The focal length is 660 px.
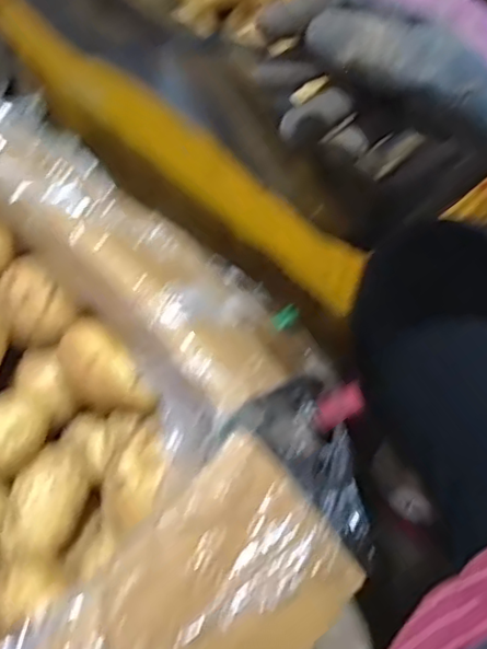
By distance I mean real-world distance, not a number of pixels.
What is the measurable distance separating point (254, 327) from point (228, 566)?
0.678 ft

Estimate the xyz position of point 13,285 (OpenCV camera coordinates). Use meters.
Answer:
(-0.201, -0.037, 0.602)

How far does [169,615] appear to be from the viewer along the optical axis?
41.7 cm

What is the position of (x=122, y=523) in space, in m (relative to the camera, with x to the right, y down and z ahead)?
(-0.084, 0.139, 0.496)

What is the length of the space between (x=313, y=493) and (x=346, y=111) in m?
0.26

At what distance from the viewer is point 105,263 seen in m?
0.51

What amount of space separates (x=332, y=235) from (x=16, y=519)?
346mm

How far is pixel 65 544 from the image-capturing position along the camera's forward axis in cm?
58.8

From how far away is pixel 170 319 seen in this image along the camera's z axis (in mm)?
485

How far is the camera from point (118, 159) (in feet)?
2.88

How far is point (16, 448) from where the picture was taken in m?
0.58

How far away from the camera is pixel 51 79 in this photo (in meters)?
0.84

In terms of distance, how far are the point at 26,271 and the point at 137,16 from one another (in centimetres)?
24.3

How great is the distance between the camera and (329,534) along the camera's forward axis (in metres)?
0.47

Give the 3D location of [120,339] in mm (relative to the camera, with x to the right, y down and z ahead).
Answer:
(-97, 10, 549)

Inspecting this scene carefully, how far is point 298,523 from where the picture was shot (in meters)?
0.45

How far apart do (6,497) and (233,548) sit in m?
0.27

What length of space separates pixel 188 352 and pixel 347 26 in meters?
0.27
